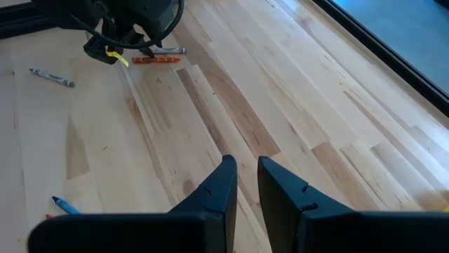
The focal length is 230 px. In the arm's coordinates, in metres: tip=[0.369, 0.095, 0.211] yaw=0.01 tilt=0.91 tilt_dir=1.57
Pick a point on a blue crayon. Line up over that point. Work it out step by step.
Blue crayon: at (66, 206)
Spot straight below the gripper: (234, 229)
Gap right in the image ≈ -0.220 m
Gap up in the image ≈ 0.022 m
Image right, in the arm's axes = (cos(yaw), sin(yaw)) = (cos(0.01), sin(0.01)) = (1.000, 0.010)
Image up, in the arm's axes = (-sin(yaw), cos(yaw)) = (-0.010, 1.000)
Move = gap right × image right + gap up × image up = -0.220 × (1.000, 0.010) + 0.022 × (-0.010, 1.000) = (-0.220, 0.020) m
Goal = tip + move = (0.369, 0.095) + (-0.220, 0.020) = (0.149, 0.115) m
Distance to move = √((-0.220)² + 0.020²) = 0.221 m
Lined up before moving (within 0.02 m)? 0.221 ≥ 0.02, so no
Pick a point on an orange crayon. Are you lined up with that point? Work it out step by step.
Orange crayon: at (144, 60)
Spot straight below the gripper: (234, 229)
Gap right in the image ≈ -0.172 m
Gap up in the image ≈ 0.296 m
Image right, in the arm's axes = (cos(yaw), sin(yaw)) = (cos(0.01), sin(0.01)) = (1.000, 0.010)
Image up, in the arm's axes = (-sin(yaw), cos(yaw)) = (-0.010, 1.000)
Move = gap right × image right + gap up × image up = -0.172 × (1.000, 0.010) + 0.296 × (-0.010, 1.000) = (-0.175, 0.294) m
Goal = tip + move = (0.369, 0.095) + (-0.175, 0.294) = (0.194, 0.389) m
Distance to move = √((-0.175)² + 0.294²) = 0.342 m
Lined up (within 0.02 m)? 0.342 ≥ 0.02, so no
